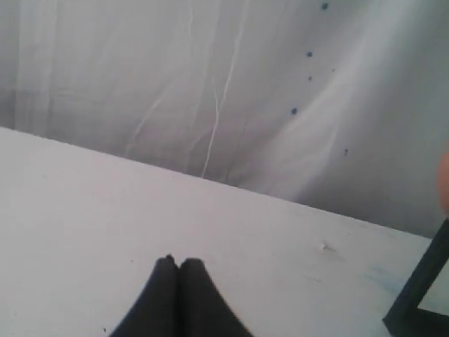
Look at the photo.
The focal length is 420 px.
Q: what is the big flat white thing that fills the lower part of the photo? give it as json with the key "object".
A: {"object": "tabletop"}
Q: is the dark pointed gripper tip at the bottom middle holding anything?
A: no, it doesn't appear to be holding anything.
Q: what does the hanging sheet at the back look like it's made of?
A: it looks like thin, wrinkled plastic.
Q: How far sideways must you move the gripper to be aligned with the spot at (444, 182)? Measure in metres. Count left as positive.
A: -0.219
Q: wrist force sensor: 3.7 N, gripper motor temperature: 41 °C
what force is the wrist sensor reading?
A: 3.7 N
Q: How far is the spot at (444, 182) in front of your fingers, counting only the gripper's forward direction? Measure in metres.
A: 0.225
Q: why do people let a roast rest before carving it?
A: resting helps the meat hold on to its juices when it's cut.
